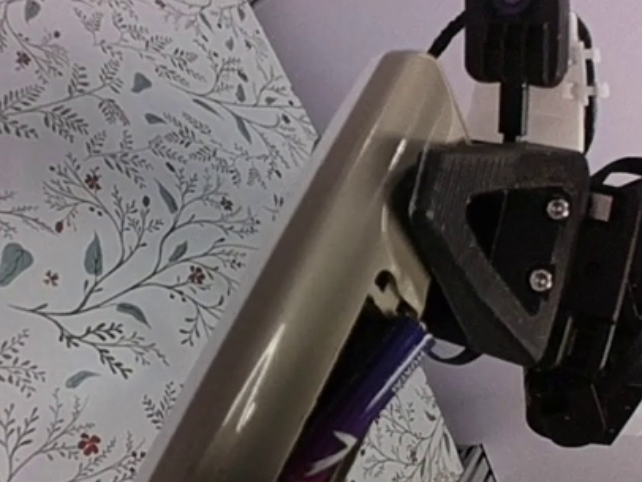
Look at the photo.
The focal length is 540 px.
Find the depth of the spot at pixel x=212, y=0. 62.8 centimeters.
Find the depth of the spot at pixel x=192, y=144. 46.9 centimeters.
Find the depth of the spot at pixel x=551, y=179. 13.8 centimeters.
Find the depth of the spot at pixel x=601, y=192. 16.6 centimeters.
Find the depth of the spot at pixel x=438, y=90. 11.7 centimeters.
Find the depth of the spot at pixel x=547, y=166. 13.6 centimeters.
